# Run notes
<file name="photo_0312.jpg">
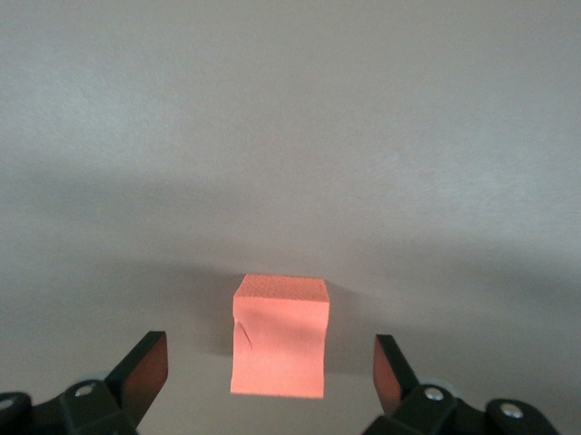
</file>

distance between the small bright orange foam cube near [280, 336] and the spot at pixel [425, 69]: 8.2 inches
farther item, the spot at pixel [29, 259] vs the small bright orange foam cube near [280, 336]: The spot at pixel [29, 259]
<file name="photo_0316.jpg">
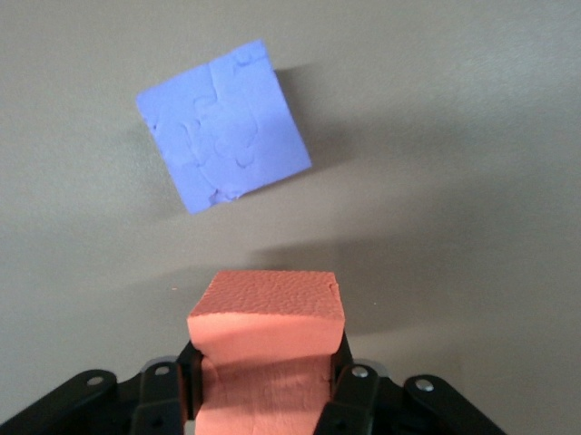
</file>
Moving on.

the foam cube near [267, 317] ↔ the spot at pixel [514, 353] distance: 8.1 inches
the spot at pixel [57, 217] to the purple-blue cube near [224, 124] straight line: 5.7 inches
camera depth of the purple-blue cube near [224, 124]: 6.0 inches
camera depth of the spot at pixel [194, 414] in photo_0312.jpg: 10.9 inches
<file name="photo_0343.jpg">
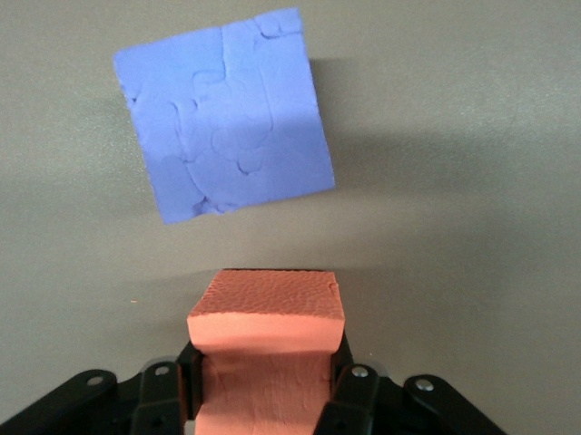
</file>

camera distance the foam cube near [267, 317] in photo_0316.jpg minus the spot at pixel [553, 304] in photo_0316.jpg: -4.2 inches
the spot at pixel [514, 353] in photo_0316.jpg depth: 9.5 inches
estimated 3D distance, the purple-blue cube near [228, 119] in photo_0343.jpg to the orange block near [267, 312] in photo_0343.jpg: 2.7 inches
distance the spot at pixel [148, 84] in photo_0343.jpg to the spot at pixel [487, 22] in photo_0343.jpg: 6.1 inches
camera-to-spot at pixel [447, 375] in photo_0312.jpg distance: 10.7 inches
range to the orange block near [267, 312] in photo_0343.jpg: 5.1 inches
